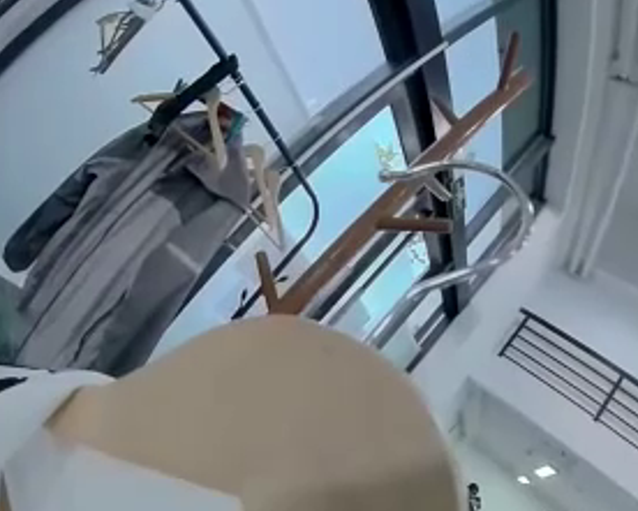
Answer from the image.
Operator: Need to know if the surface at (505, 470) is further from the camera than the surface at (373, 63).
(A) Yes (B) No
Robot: (A)
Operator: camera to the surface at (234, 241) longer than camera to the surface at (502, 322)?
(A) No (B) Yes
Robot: (A)
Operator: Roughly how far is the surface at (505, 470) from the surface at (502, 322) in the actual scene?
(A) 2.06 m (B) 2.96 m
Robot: (B)
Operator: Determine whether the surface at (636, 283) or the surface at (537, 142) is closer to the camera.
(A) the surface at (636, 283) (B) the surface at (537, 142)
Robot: (B)
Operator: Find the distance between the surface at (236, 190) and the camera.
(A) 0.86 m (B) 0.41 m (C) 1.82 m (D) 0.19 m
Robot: (A)
